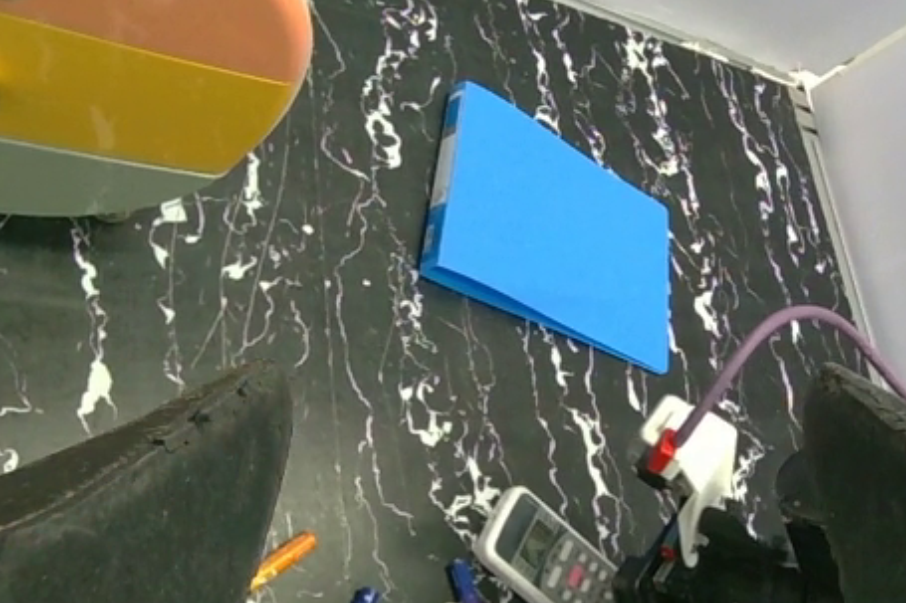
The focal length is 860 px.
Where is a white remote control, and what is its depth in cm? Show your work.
Position in the image: (546, 562)
Edges: (522, 595), (575, 533)
Apparent size = sqrt((575 - 522)^2 + (595 - 533)^2) = 82 px
True size ≈ 5.4 cm
Depth = focal length * true size / apparent size = 860 * 5.4 / 82 = 56.6 cm
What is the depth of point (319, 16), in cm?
59.8
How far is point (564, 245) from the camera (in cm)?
65.2
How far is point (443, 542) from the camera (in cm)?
51.2
